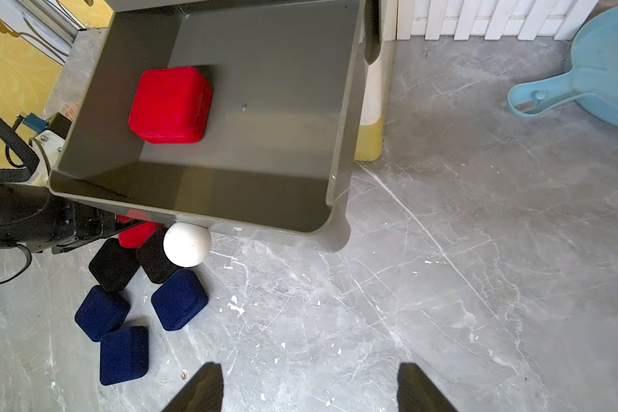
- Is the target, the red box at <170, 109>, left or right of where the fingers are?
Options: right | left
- left
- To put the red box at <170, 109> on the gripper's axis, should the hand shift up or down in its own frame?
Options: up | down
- up
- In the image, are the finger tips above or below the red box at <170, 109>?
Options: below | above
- below
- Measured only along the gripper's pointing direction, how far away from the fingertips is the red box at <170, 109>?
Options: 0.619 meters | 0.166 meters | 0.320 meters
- 0.166 meters
